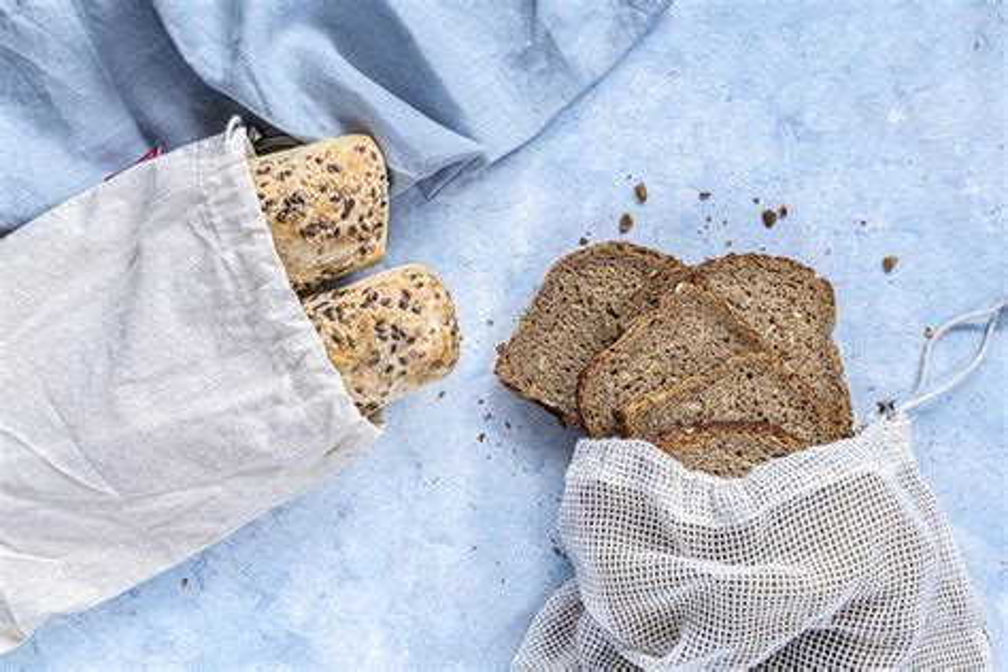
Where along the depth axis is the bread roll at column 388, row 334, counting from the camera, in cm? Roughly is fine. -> Around 115 centimeters
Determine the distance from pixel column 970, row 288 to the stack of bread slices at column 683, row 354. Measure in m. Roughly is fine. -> Around 0.17 meters
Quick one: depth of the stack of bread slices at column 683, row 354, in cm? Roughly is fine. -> Around 122 centimeters
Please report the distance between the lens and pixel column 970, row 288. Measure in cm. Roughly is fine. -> Around 126 centimeters
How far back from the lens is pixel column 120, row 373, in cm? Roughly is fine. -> Around 115 centimeters
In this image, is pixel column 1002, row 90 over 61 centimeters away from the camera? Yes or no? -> Yes
